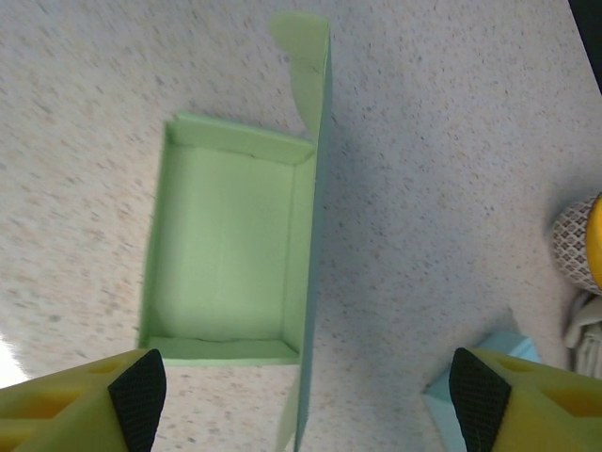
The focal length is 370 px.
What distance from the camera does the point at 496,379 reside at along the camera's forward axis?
0.237 feet

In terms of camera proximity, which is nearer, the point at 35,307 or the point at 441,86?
the point at 35,307

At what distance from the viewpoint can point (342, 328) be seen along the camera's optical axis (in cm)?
31.0

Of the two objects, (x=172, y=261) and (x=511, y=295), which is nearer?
(x=172, y=261)

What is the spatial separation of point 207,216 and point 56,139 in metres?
0.108

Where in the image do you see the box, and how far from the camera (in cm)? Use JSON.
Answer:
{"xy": [225, 282], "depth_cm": 27.5}

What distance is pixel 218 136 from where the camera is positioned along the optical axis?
0.870ft

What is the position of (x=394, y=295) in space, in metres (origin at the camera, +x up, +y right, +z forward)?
(-0.059, 0.083, 0.332)

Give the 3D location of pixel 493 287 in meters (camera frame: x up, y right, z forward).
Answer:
(-0.060, 0.198, 0.379)

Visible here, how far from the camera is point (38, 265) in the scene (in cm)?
23.1

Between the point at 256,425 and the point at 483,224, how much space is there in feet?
0.948

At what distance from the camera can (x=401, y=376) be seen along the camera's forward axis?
12.95 inches

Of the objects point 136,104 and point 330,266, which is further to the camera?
point 330,266

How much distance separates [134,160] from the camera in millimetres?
256

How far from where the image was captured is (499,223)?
1.271ft

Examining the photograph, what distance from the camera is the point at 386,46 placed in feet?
1.134

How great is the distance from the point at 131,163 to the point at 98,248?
62 millimetres

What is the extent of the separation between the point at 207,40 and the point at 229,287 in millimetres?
189
